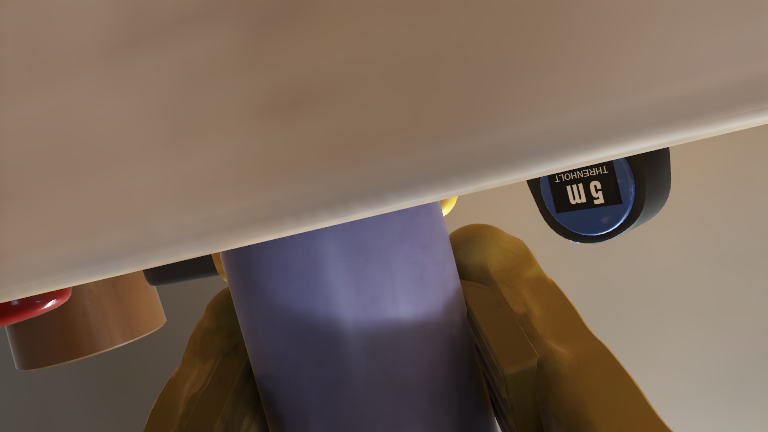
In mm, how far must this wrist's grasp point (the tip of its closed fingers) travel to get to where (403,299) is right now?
36

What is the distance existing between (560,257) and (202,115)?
0.641 metres

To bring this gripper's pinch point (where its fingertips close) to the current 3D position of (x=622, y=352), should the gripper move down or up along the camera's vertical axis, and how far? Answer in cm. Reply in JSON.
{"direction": "down", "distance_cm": 10.9}

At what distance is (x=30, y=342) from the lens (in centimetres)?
40.3

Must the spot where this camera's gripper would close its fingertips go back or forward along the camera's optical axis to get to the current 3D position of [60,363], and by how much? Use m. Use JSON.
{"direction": "forward", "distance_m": 0.267}

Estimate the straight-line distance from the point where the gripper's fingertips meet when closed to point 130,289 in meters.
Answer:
0.328

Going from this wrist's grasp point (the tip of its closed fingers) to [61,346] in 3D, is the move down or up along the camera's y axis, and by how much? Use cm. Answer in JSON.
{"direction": "down", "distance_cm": 5.4}

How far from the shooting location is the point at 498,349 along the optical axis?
0.098m

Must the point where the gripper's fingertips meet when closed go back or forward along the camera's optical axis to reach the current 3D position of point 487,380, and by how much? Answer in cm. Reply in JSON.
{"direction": "back", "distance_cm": 2.3}

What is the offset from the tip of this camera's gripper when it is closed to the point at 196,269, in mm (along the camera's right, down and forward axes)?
(-72, 1, 143)

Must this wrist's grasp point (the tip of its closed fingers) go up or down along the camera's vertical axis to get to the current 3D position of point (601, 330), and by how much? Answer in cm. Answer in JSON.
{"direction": "down", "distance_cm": 8.8}

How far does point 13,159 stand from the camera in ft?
0.196

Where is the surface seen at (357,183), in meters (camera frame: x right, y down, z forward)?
(-0.002, -0.002, 0.049)

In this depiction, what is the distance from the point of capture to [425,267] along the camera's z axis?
0.336ft

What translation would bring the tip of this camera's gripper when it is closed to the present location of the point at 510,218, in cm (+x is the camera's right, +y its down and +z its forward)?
(12.5, -1.8, 54.1)

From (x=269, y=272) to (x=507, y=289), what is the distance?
0.038 meters

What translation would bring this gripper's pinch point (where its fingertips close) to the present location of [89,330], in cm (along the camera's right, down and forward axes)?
(-16.9, 4.6, 27.0)

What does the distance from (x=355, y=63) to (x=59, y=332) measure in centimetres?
40.6

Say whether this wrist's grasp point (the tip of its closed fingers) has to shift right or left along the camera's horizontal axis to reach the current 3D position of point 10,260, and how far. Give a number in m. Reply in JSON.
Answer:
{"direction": "left", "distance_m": 0.031}

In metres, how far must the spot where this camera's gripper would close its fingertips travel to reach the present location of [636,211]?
0.253
